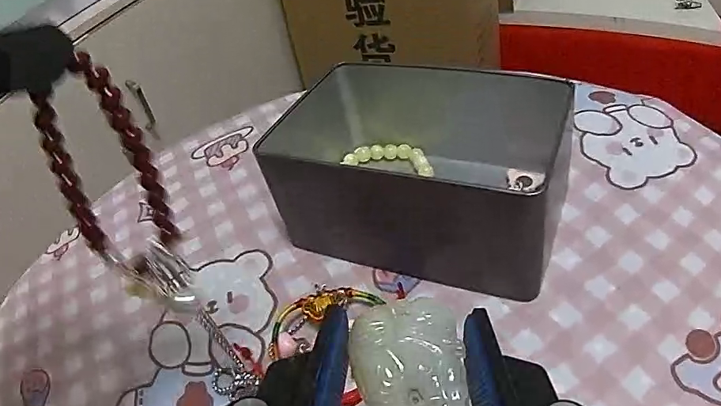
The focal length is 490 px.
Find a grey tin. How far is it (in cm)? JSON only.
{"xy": [421, 223], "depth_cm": 21.4}
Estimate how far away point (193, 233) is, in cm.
29.5
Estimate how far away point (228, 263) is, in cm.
27.1
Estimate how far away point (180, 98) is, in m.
0.852
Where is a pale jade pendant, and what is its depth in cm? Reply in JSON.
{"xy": [415, 373], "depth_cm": 11.1}
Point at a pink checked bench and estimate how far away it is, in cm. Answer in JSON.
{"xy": [682, 239], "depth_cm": 23.2}
